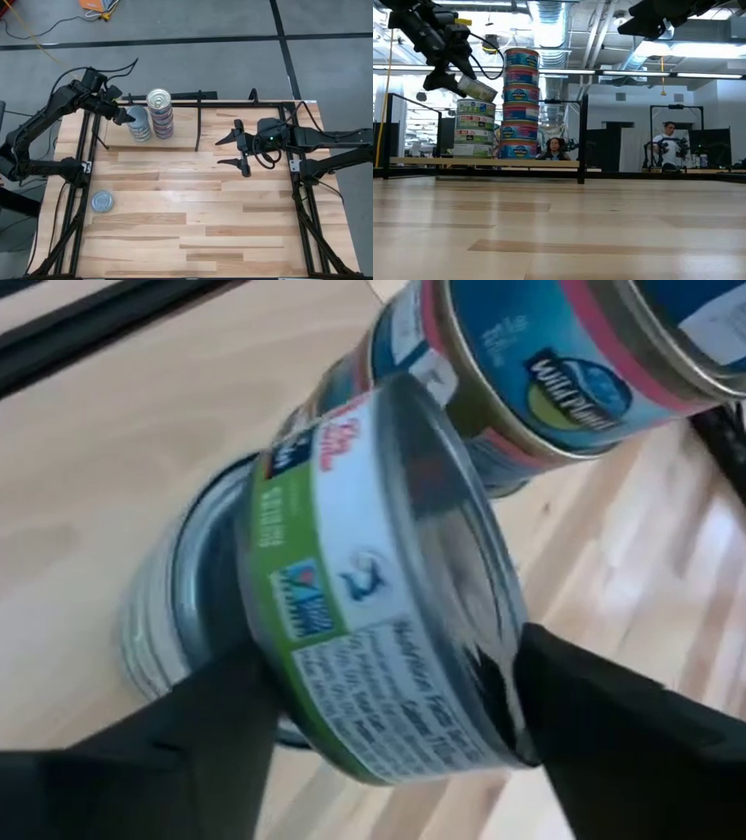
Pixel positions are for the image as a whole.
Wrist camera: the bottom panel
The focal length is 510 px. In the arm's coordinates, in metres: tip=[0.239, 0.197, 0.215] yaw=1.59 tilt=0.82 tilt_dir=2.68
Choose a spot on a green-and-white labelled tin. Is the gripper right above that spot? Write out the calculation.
Green-and-white labelled tin: at (378, 639)
Spot straight below the gripper: (396, 653)
Offset right in the image ≈ -0.019 m
Offset up in the image ≈ -0.004 m
Image right, in the arm's axes = (cos(yaw), sin(yaw)) = (cos(1.59), sin(1.59)) = (-0.019, 1.000)
Image up, in the arm's axes = (-sin(yaw), cos(yaw)) = (-1.000, -0.019)
Move = offset right × image right + offset up × image up = -0.019 × (-0.019, 1.000) + (-0.004) × (-1.000, -0.019) = (0.004, -0.019) m
Target = tip + move = (0.239, 0.197) + (0.004, -0.019) = (0.243, 0.178) m
Distance to move = √(0.004² + (-0.019)²) = 0.019 m
Lined up (within 0.02 m)? 0.019 < 0.02, so yes
